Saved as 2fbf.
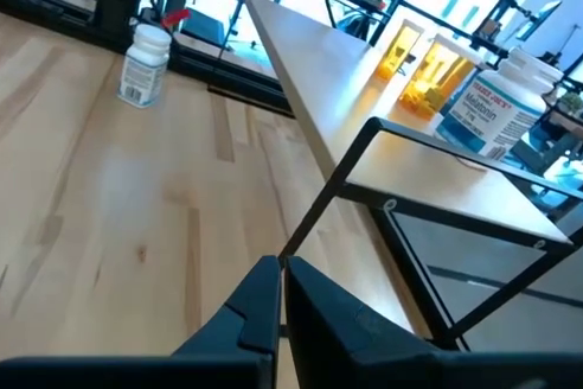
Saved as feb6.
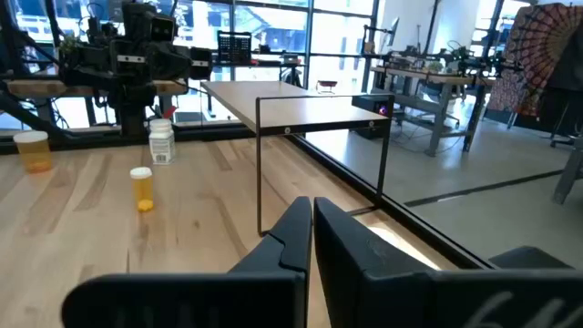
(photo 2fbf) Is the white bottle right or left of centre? Left
